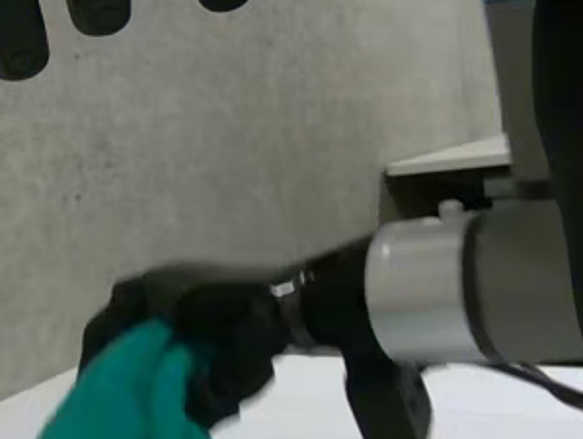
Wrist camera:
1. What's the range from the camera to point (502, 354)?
Its depth is about 31.8cm.
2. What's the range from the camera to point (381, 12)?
Its depth is about 188.2cm.
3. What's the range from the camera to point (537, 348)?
Its depth is about 31.2cm.
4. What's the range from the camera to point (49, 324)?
Its depth is about 92.0cm.
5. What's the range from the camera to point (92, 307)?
Its depth is about 98.6cm.
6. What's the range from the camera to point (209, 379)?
Its depth is about 34.8cm.
